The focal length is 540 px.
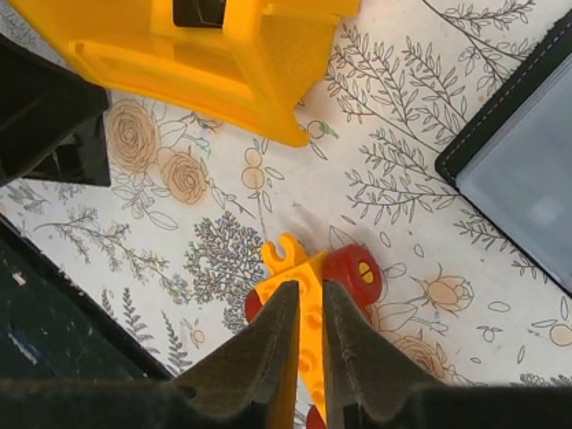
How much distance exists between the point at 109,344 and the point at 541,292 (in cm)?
26.6

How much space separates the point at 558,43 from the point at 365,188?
9.3 centimetres

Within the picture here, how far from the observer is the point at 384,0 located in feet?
0.692

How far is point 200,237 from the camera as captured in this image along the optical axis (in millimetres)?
287

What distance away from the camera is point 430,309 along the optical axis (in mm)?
231

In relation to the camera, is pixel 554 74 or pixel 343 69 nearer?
pixel 554 74

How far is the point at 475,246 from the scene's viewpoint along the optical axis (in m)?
0.214

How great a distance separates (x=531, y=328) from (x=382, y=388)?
16.1cm

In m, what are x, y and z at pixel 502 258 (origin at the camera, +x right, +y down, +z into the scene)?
(0.087, 0.018, 0.210)

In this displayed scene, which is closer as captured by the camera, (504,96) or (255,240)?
(504,96)

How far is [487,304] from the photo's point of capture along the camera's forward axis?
0.714ft

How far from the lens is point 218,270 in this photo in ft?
0.941

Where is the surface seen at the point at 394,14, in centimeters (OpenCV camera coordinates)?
(4.3, -7.9, 21.0)

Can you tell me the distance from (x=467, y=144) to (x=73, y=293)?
0.902ft

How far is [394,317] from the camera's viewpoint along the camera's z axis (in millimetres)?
240

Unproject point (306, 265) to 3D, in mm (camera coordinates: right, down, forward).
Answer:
(9, 21, 224)

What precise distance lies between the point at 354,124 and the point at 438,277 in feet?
0.244

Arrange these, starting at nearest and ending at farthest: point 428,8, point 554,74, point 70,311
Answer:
point 554,74 → point 428,8 → point 70,311

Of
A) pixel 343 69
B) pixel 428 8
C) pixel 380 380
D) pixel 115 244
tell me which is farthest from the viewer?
pixel 115 244

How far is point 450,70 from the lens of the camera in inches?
8.04

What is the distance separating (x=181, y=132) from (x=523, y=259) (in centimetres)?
17.3

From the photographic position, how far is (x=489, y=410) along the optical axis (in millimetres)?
32
